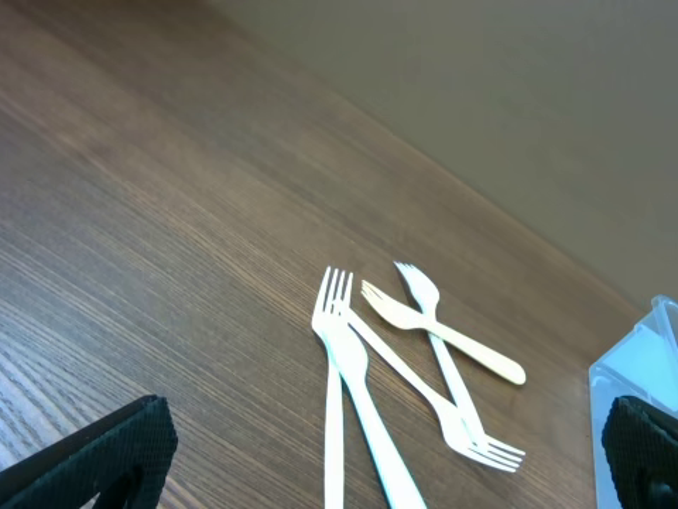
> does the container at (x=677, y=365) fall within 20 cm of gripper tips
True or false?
false
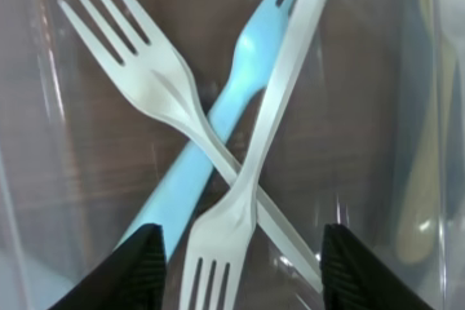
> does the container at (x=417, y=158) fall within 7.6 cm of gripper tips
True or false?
false
